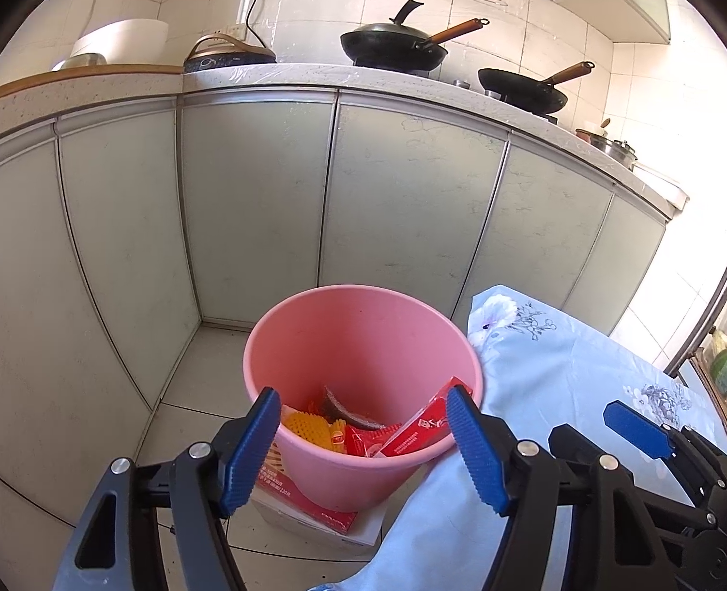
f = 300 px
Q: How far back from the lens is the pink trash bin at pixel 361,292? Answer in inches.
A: 14.1 inches.
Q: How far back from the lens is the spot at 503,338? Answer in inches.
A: 12.5 inches.
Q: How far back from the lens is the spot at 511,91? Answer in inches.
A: 26.2 inches.
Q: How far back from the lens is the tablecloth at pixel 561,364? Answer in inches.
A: 12.0 inches.
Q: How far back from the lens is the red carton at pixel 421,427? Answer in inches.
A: 9.4 inches.
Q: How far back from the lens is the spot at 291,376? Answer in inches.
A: 13.7 inches.
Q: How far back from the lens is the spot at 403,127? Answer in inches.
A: 22.2 inches.
